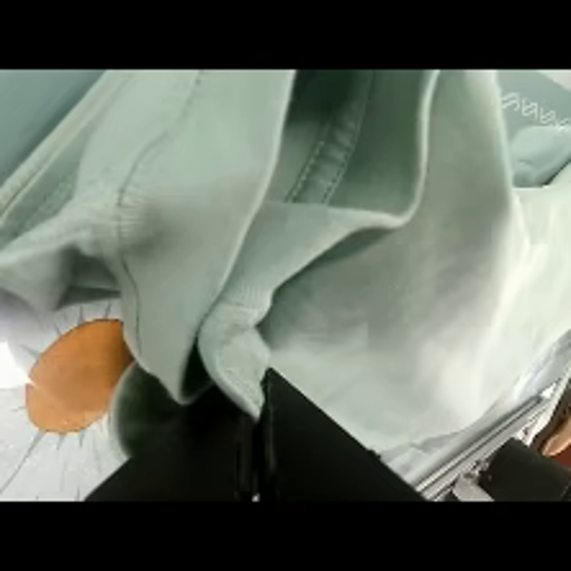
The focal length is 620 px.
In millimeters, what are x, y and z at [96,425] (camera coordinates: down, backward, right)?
(44, -192, -60)

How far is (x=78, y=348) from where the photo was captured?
0.173 m

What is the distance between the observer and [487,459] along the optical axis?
654mm

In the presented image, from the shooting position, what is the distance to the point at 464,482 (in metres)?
0.641

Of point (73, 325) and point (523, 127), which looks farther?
point (523, 127)

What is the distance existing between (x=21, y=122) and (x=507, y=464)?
63.5 cm

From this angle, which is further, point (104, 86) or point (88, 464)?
point (88, 464)

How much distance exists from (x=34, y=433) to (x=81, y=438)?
0.061 ft

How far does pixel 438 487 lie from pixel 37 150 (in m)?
0.538

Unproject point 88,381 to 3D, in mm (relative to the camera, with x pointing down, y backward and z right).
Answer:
(29, -181, -58)

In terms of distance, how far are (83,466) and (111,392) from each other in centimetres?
2.8

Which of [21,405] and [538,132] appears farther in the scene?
[538,132]

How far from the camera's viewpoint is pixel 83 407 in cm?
18.3

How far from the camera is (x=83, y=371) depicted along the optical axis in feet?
0.582

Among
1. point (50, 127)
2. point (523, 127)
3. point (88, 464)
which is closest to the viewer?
point (50, 127)

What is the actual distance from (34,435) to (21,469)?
1.2 centimetres

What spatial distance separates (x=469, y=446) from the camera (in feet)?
1.992

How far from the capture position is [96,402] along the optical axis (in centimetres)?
18.7

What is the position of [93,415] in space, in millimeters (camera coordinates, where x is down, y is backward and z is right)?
(40, -189, -59)

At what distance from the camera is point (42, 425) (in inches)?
6.85

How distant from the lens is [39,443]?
17.7 cm

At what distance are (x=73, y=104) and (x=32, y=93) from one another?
0.034 ft

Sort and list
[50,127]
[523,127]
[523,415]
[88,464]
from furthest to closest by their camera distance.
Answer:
[523,415] → [523,127] → [88,464] → [50,127]
